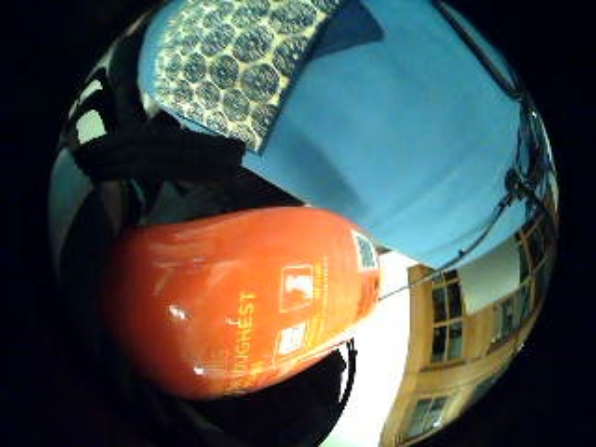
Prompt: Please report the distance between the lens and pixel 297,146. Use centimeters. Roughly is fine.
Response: Approximately 14 cm.

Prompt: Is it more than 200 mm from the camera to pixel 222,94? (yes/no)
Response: No.

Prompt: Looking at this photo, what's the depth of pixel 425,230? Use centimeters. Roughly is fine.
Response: Approximately 17 cm.

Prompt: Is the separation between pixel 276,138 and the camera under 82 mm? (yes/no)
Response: No.

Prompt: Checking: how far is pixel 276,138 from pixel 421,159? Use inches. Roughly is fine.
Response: Approximately 6 in.

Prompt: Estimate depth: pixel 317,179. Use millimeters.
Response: Approximately 167 mm.

